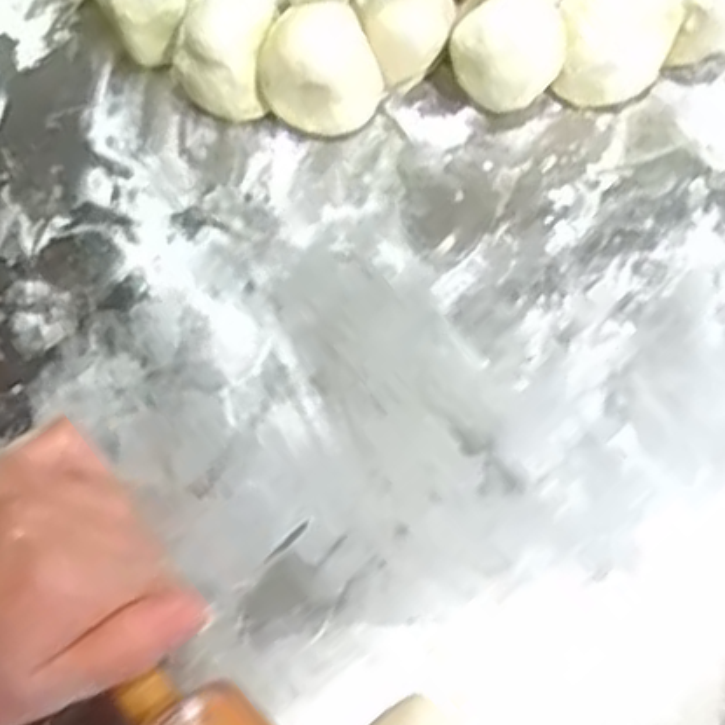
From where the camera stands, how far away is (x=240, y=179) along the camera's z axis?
0.519 m

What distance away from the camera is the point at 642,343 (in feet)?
1.565

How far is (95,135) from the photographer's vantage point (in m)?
0.532

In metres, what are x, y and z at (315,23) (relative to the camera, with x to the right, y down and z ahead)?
(-0.023, -0.156, 0.505)

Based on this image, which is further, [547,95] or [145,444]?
[547,95]

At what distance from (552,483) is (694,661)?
0.284 feet

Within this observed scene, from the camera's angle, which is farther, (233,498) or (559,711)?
(233,498)

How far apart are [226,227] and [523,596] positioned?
22.1 cm

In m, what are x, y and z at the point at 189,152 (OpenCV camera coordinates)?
(-0.086, -0.103, 0.526)

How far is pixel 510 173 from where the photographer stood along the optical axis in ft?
1.725

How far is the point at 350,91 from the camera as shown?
516 millimetres

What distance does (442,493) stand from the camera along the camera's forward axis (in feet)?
1.426

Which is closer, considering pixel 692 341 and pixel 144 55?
pixel 692 341

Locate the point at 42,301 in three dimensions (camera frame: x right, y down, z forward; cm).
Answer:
(-14.7, -2.8, 47.8)

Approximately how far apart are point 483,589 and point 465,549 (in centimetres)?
1.8

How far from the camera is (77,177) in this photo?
1.703ft

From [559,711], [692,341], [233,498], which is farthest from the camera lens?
[692,341]

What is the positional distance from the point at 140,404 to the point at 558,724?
0.699 ft

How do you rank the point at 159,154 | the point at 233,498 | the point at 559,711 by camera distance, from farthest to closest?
the point at 159,154 > the point at 233,498 > the point at 559,711

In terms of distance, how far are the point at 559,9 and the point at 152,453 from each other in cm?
29.0

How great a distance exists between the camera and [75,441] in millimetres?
364

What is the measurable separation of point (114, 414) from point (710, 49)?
35.3cm

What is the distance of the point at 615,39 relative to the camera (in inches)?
20.80
